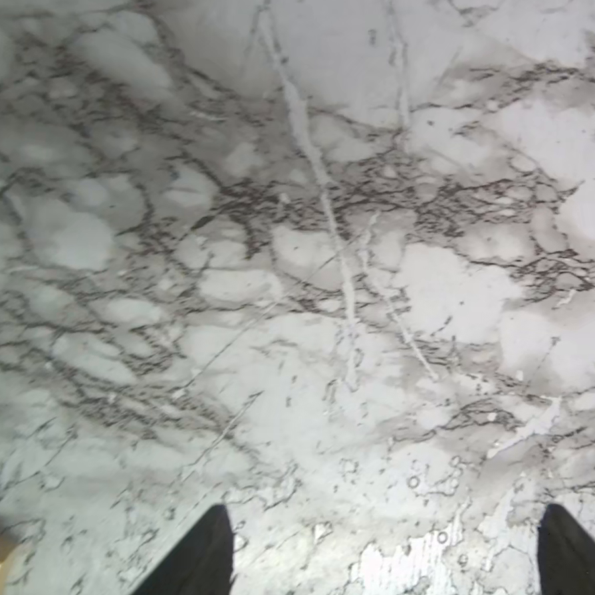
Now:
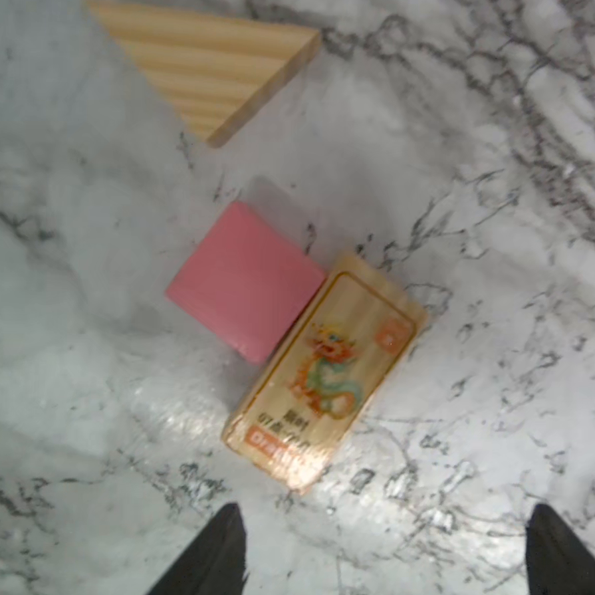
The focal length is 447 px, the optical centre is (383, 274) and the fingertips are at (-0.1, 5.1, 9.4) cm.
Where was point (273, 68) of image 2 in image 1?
out of view
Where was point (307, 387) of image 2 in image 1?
out of view
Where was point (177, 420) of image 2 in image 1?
out of view
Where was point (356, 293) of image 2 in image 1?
out of view
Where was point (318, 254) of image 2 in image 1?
out of view
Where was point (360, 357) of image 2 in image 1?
out of view
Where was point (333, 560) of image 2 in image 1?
out of view
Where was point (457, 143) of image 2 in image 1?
[8, 413]
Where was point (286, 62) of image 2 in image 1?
out of view
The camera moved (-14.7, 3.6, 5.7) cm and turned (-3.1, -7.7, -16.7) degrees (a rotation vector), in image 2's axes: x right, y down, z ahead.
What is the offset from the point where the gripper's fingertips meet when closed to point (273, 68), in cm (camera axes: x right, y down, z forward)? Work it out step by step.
Match in image 1: out of view, so can't triangulate
Estimated depth ≈ 11.0 cm
Right of the camera ≈ -2.7 cm
Down from the camera ≈ -4.8 cm
From the fingertips = (right, down, depth) - fingertips = (-2.7, -4.8, 11.0) - (-0.1, 5.1, 9.4) = (-2.6, -9.9, 1.6) cm
Between the fingers? no
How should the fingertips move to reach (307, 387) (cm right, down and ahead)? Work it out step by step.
Match in image 1: out of view, so can't triangulate
Estimated depth ≈ 12.1 cm
Right of the camera ≈ -2.1 cm
Down from the camera ≈ 2.9 cm
From the fingertips = (right, down, depth) - fingertips = (-2.1, 2.9, 12.1) - (-0.1, 5.1, 9.4) = (-2.0, -2.2, 2.7) cm
Between the fingers? no
